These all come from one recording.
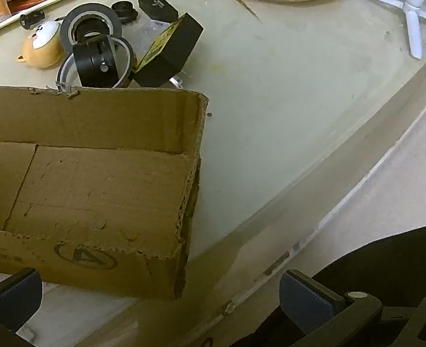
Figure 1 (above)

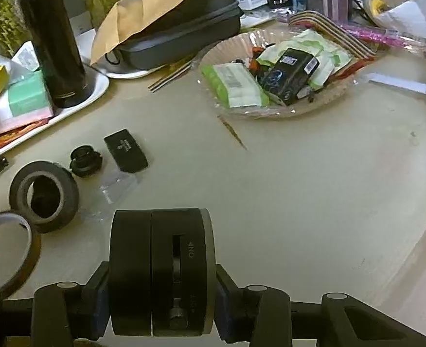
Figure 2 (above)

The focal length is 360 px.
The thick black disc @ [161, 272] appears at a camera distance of 107 mm.
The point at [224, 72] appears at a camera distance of 478 mm.
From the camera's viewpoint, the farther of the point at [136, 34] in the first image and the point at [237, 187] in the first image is the point at [136, 34] in the first image.
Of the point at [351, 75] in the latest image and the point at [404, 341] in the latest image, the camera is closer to the point at [404, 341] in the latest image.
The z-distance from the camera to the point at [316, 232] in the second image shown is 321 mm.
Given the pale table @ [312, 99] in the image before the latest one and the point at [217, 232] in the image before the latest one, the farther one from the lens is the pale table @ [312, 99] in the image before the latest one.
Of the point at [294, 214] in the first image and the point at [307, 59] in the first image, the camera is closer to the point at [294, 214] in the first image.
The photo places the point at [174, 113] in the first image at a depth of 284 mm.
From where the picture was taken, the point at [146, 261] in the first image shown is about 189 mm away.
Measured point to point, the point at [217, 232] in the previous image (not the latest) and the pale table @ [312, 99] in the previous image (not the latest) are 195 mm apart.
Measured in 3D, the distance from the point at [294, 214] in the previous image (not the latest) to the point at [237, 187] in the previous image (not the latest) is 69 mm.
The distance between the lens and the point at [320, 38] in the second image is 526 mm.
